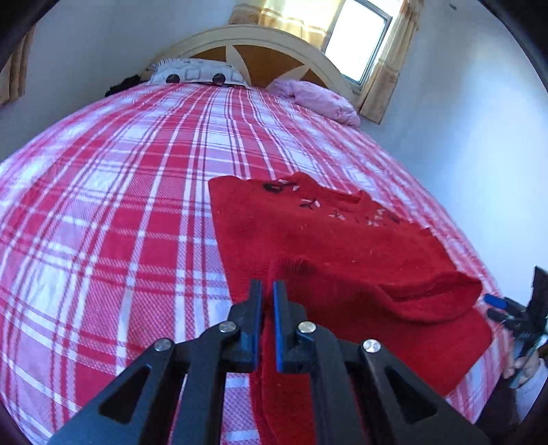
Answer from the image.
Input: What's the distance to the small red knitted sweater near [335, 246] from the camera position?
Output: approx. 8.7in
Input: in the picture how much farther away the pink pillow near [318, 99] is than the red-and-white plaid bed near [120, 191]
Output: approx. 35.1in
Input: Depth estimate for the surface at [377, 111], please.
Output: approx. 59.9in
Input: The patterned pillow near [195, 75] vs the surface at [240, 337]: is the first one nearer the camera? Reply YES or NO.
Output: NO
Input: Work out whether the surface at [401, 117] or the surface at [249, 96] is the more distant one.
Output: the surface at [401, 117]
